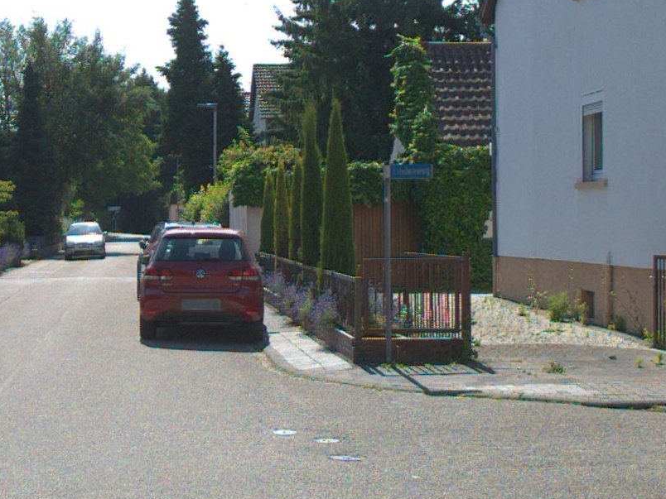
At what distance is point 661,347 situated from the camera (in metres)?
16.7

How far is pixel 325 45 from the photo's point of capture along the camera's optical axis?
180 feet

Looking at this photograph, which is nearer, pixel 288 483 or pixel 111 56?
pixel 288 483

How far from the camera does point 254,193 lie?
29568mm

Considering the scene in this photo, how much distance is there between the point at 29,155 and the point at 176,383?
51421 millimetres

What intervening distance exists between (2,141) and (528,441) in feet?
180

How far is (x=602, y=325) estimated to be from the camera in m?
19.3

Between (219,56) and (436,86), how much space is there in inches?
1509

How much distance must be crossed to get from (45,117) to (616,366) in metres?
51.4

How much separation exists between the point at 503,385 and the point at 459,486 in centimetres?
540

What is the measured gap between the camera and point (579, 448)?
32.2ft

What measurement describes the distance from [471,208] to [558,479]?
21.6 meters

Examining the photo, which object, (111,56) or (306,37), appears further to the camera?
(111,56)

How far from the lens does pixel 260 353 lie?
16.9m

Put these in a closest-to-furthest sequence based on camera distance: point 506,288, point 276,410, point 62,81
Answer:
point 276,410 < point 506,288 < point 62,81

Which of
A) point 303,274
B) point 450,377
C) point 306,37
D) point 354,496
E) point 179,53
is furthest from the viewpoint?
point 179,53

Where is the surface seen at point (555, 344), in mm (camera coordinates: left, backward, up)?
(-2727, -17039, -1117)

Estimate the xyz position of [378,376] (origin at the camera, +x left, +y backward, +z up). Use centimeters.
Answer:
(-46, -1418, -126)

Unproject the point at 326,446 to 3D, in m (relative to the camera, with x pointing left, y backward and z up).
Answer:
(0.05, -9.74, -1.36)

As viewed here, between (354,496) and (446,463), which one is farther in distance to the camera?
(446,463)

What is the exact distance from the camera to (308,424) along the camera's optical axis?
35.3ft

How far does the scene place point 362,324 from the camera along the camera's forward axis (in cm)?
1531

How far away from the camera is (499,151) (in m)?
25.1
